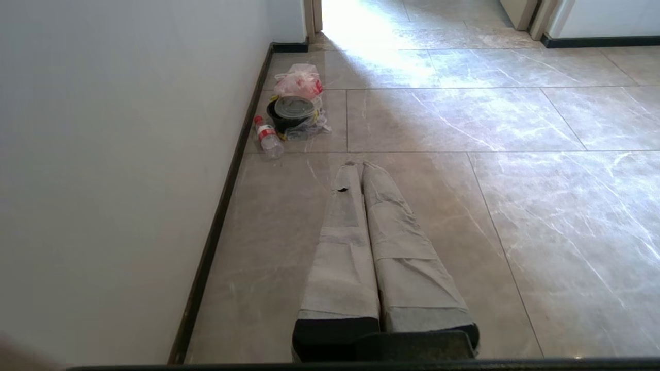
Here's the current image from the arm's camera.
the spot at column 323, row 64 camera distance (feet)	5
camera depth of the spot at column 129, row 69 (feet)	2
viewer distance to the spot at column 506, row 232 (feet)	3
the spot at column 597, row 27 behind the spot at column 574, row 301 (depth) (feet)	3
